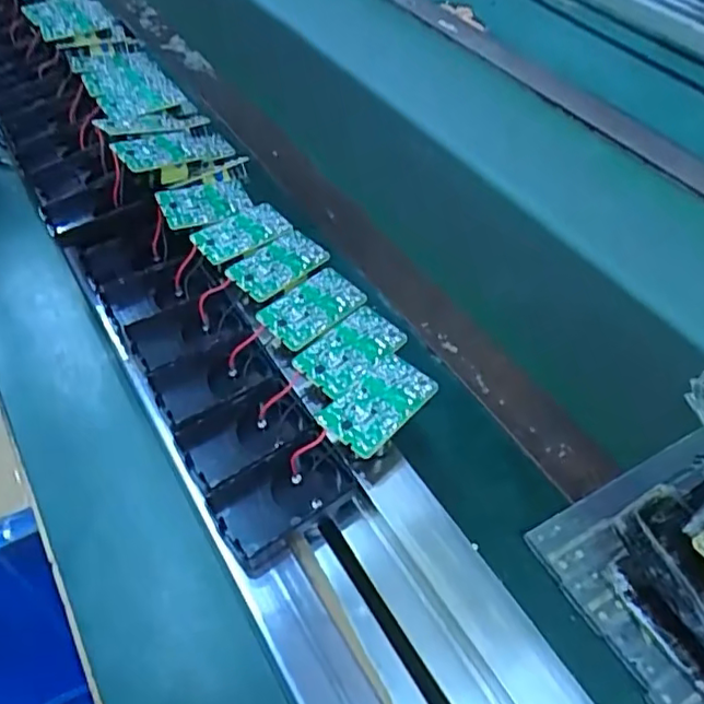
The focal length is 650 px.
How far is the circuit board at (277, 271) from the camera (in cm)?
43.0
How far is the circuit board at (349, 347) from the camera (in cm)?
38.1
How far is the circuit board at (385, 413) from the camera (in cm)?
35.8
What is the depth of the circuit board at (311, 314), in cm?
40.4
